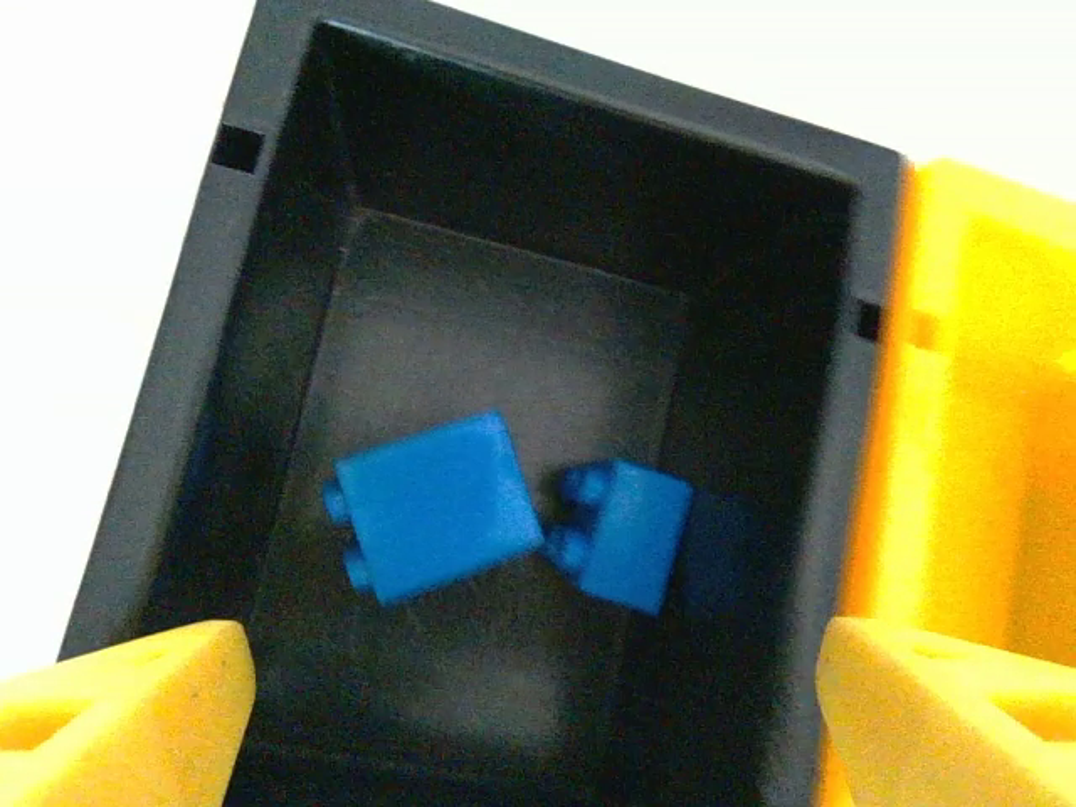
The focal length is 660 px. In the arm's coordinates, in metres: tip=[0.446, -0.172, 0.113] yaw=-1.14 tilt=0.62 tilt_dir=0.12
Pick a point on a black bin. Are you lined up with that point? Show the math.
Black bin: at (168, 387)
Where the gripper would land, going straight down: (464, 581)
Gap right in the image ≈ -0.053 m
Gap up in the image ≈ 0.039 m
Image right, in the arm's axes = (cos(yaw), sin(yaw)) = (cos(-1.14), sin(-1.14)) = (0.418, -0.909)
Image up, in the arm's axes = (-sin(yaw), cos(yaw)) = (0.909, 0.418)
Move = gap right × image right + gap up × image up = -0.053 × (0.418, -0.909) + 0.039 × (0.909, 0.418) = (0.013, 0.064) m
New position = tip + move = (0.446, -0.172) + (0.013, 0.064) = (0.459, -0.108) m
Distance to move = √(0.013² + 0.064²) = 0.065 m
Lined up (within 0.02 m)? 0.065 ≥ 0.02, so no
